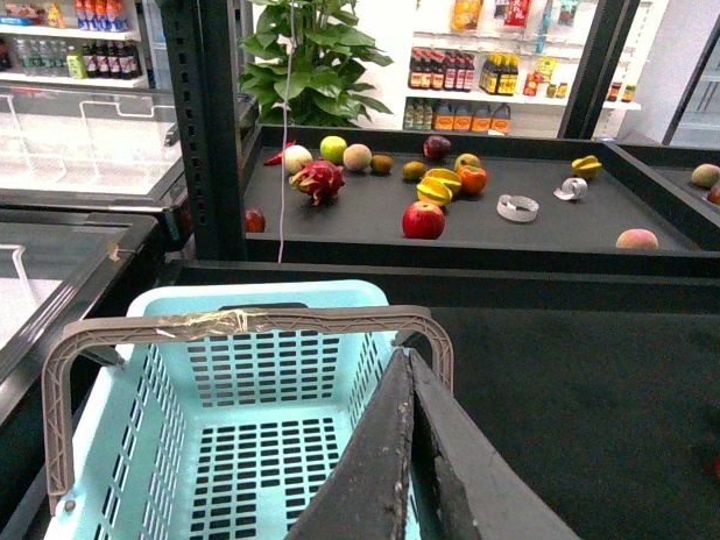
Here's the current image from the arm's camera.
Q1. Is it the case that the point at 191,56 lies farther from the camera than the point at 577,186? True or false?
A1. False

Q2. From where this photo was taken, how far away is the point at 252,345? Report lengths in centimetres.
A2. Somewhere near 57.9 centimetres.

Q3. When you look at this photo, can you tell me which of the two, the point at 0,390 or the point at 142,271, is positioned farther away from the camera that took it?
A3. It's the point at 142,271.

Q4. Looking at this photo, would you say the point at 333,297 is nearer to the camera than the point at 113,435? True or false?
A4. False

